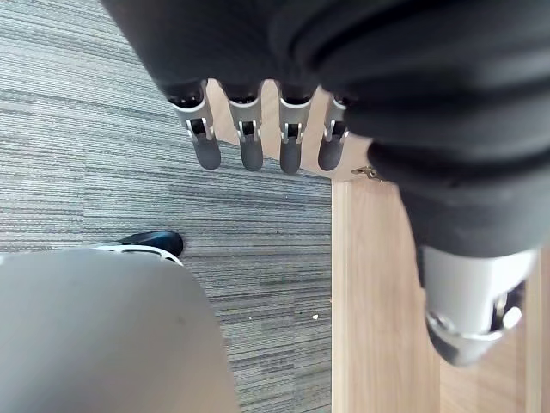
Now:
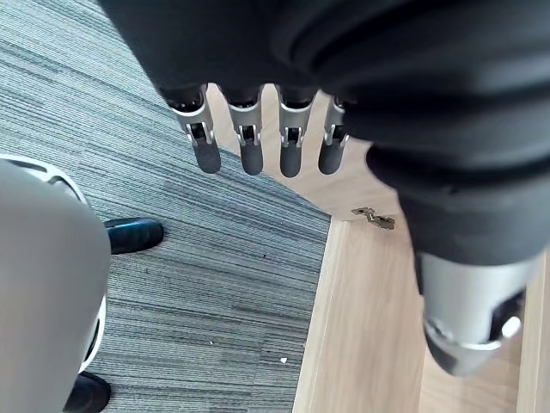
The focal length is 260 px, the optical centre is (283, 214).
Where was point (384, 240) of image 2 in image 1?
[386, 192]
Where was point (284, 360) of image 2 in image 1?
[315, 316]
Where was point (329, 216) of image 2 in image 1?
[329, 179]
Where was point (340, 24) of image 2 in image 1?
on the gripper
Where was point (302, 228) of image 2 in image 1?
[306, 197]
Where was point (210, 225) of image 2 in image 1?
[222, 216]
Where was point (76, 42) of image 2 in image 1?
[38, 66]
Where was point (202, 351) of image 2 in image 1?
[244, 327]
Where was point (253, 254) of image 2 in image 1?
[267, 232]
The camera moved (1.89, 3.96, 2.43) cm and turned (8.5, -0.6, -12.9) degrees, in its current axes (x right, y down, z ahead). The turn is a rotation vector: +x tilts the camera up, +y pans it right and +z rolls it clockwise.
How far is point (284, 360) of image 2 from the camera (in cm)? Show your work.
In image 1: (315, 316)
Lens distortion: small
Without the rotation = (315, 316) rotated by (-8.5, 0.6, 12.9) degrees = (290, 369)
Disparity in y = 369 - 360 = 9 px, too small to triangulate
Depth ≈ 65.2 cm
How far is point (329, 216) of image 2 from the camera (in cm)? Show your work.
In image 1: (329, 179)
Lens distortion: small
Without the rotation = (329, 179) rotated by (-8.5, 0.6, 12.9) degrees = (334, 229)
Disparity in y = 229 - 216 = 13 px
Pixels from centre = 229 - 214 = 15 px
Depth = (focal length × move down - pixels from centre × move ahead) / disparity = (260 × 3.96 - 15 × 2.43) / 13 = (1029.6 - 36.45) / 13 = 993.15 / 13 = 76.4 cm
